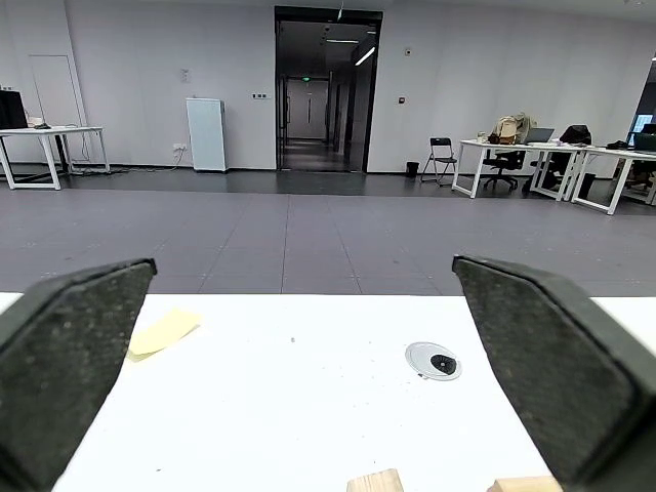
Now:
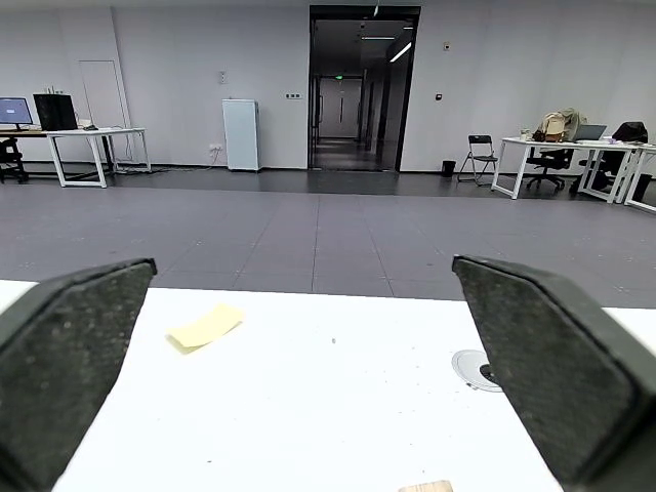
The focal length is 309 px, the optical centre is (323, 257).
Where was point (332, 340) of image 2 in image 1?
[291, 339]
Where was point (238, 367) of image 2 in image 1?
[194, 371]
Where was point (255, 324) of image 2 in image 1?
[214, 327]
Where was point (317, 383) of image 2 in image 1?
[275, 382]
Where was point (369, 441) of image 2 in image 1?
[324, 434]
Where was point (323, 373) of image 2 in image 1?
[281, 372]
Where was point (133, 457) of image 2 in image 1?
[82, 467]
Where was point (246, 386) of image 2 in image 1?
[202, 390]
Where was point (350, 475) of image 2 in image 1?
[303, 468]
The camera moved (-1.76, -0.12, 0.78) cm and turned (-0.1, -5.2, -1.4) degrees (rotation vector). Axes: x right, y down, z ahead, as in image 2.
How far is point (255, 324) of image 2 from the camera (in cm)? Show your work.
Match in image 1: (214, 327)
Lens distortion: small
Without the rotation = (214, 327) rotated by (0.1, 5.2, 1.4) degrees = (243, 322)
Shift in x = 243 - 255 = -12 px
Pixels from centre = 243 - 323 = -80 px
Depth = (focal length × move right - pixels from centre × move ahead) / shift = (309 × (-1.76) - (-80) × 0.78) / (-12) = (-543.84 - (-62.4)) / (-12) = -481.44 / (-12) = 40.1 cm
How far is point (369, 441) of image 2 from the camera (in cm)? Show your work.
Match in image 1: (324, 434)
Lens distortion: small
Without the rotation = (324, 434) rotated by (0.1, 5.2, 1.4) degrees = (348, 434)
Shift in x = 348 - 369 = -21 px
Pixels from centre = 348 - 323 = 25 px
Depth = (focal length × move right - pixels from centre × move ahead) / shift = (309 × (-1.76) - 25 × 0.78) / (-21) = (-543.84 - 19.5) / (-21) = -563.34 / (-21) = 26.8 cm
